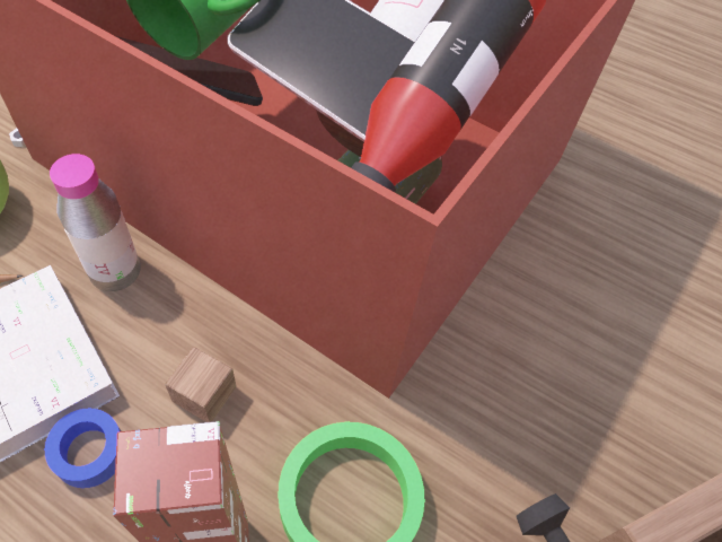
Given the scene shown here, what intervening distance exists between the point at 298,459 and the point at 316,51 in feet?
0.925

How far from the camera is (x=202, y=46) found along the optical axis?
50.0cm

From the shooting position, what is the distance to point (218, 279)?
55.3 centimetres

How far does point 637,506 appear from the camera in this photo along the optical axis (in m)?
0.489

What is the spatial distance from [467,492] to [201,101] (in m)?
0.320

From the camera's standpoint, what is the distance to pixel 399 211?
342 millimetres

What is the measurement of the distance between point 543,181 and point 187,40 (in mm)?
336

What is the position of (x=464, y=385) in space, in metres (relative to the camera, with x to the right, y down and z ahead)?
(0.079, 0.088, 0.529)

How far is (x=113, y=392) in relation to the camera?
19.46 inches

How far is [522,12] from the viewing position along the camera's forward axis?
41.0 cm

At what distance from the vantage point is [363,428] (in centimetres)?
47.9

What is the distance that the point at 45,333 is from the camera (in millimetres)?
497

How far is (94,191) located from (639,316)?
0.439m

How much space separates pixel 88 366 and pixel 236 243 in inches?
5.59

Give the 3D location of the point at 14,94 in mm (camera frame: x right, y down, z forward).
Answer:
(-282, -144, 534)

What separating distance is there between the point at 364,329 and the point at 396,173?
0.373ft

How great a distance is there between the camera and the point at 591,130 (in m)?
0.687

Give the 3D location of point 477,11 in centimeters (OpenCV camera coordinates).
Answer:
(6.8, -15.1, 40.0)
